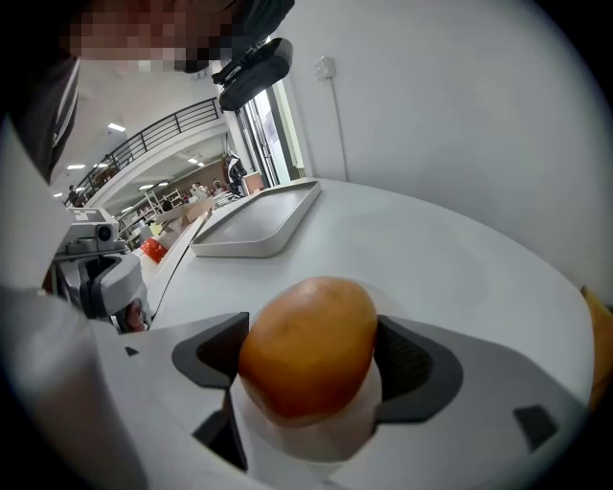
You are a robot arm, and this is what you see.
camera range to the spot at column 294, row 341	65 millimeters
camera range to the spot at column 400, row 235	208 millimeters
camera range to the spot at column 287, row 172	1827 millimeters
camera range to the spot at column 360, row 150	486 millimeters
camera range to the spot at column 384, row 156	413 millimeters
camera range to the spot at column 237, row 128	3035 millimeters
